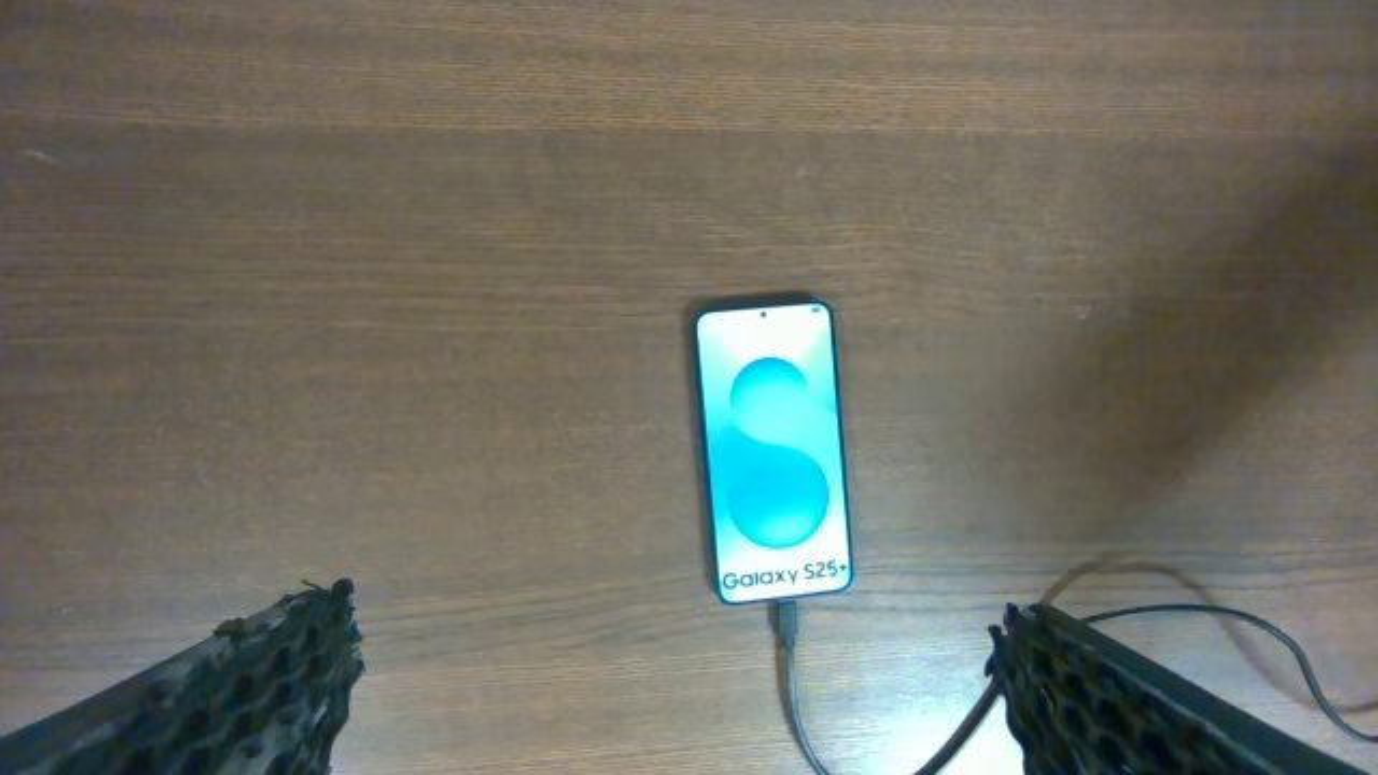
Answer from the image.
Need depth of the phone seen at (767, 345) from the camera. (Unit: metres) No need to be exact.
0.37 metres
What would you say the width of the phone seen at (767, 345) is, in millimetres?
76 millimetres
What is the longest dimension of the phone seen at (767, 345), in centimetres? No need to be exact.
16 centimetres
